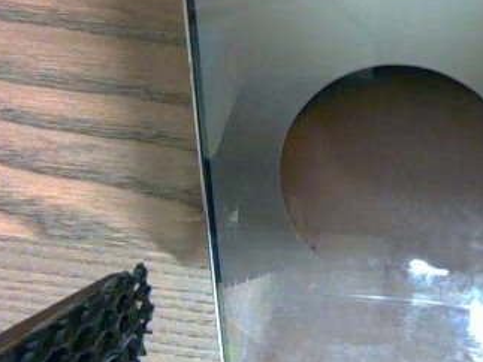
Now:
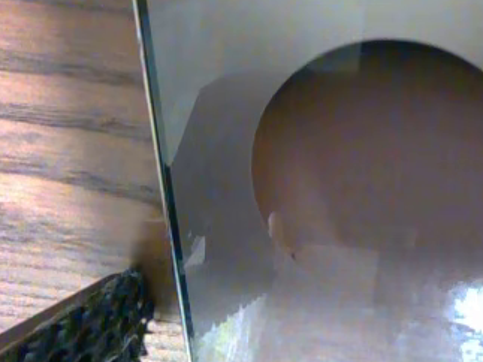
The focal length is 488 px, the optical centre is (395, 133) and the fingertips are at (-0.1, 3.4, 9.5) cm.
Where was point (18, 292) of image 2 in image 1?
[70, 284]
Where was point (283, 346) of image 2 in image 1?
[302, 329]
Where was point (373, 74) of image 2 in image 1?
[385, 91]
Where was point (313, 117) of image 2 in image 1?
[331, 130]
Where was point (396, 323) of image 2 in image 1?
[401, 307]
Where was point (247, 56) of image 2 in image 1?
[278, 79]
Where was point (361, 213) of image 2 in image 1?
[371, 211]
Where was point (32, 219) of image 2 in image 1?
[86, 219]
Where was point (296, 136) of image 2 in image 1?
[317, 146]
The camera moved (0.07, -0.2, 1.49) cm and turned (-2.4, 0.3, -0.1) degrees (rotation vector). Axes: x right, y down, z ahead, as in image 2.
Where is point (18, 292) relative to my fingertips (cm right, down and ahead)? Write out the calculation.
Match in image 1: (70, 284)
Lens distortion: small
Without the rotation = (70, 284) rotated by (2.4, -0.3, 0.1) degrees = (70, 262)
Shift in x = 70 - 18 = 52 px
Pixels from centre = 70 - 395 = -325 px
Depth = (focal length * move right - pixels from centre * move ahead) / shift = (488 * 0.07 - (-325) * 1.49) / 52 = (34.16 - (-484.25)) / 52 = 518.41 / 52 = 10.0 cm
Right of the camera = (x - centre x) * depth / focal length = (18 - 395) * 10.0 / 488 = -7.7 cm
Down from the camera = (y - centre y) * depth / focal length = (292 - 133) * 10.0 / 488 = 3.3 cm
From the fingertips = (right, down, depth) - fingertips = (-7.7, 3.3, 10.0) - (-0.1, 3.4, 9.5) = (-7.6, -0.1, 0.5) cm
Between the fingers? no
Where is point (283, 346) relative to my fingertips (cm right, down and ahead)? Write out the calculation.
Match in image 1: (302, 329)
Lens distortion: small
Without the rotation = (302, 329) rotated by (2.4, -0.3, 0.1) degrees = (301, 306)
Shift in y = 306 - 346 = -40 px
Pixels from centre = 306 - 133 = 173 px
Depth = (focal length * move down - pixels from centre * move ahead) / shift = (488 * (-0.2) - 173 * 1.49) / (-40) = (-97.6 - 257.77) / (-40) = -355.37 / (-40) = 8.9 cm
Right of the camera = (x - centre x) * depth / focal length = (283 - 395) * 8.9 / 488 = -2.0 cm
Down from the camera = (y - centre y) * depth / focal length = (346 - 133) * 8.9 / 488 = 3.9 cm
From the fingertips = (right, down, depth) - fingertips = (-2.0, 3.9, 8.9) - (-0.1, 3.4, 9.5) = (-1.9, 0.5, -0.6) cm
Between the fingers? yes
